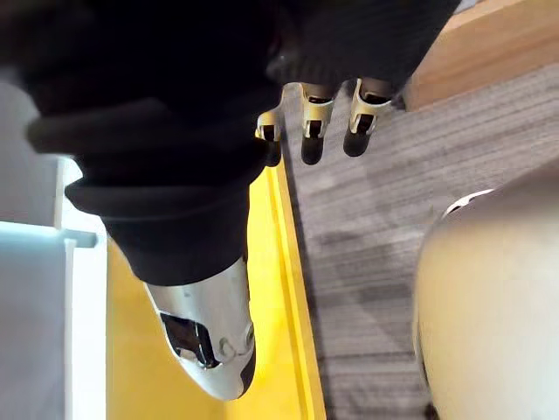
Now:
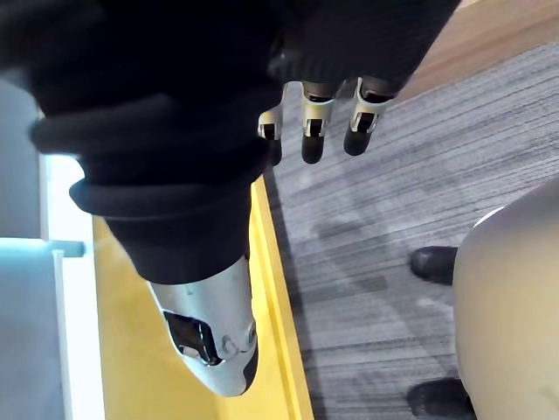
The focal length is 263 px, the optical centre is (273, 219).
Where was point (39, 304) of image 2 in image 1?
[47, 292]
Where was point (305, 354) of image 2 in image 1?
[319, 360]
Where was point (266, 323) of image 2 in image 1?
[283, 325]
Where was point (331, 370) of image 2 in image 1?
[344, 379]
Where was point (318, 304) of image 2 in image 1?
[331, 310]
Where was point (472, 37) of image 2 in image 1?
[510, 39]
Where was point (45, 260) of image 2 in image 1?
[56, 248]
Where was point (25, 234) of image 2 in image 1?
[38, 221]
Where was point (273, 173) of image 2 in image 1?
[293, 172]
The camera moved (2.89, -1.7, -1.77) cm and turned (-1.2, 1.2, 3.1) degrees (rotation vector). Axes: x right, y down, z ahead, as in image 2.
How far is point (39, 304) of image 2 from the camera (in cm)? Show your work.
Same point in image 1: (47, 292)
Lens distortion: small
With the camera's turn undone = (47, 292) rotated by (1.2, -1.2, -3.1) degrees = (43, 300)
Parallax in x = 43 - 39 = 4 px, too small to triangulate
Depth by eye: about 82.2 cm
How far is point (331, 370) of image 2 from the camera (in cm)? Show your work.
Same point in image 1: (344, 379)
Lens distortion: small
With the camera's turn undone = (344, 379) rotated by (1.2, -1.2, -3.1) degrees = (346, 367)
Parallax in x = 346 - 331 = 15 px
Pixels from centre = 346 - 273 = 73 px
Depth = (focal length * move right - pixels from centre * move ahead) / parallax = (263 * 2.89 - 73 * (-1.77)) / 15 = (760.07 - (-129.21)) / 15 = 889.28 / 15 = 59.3 cm
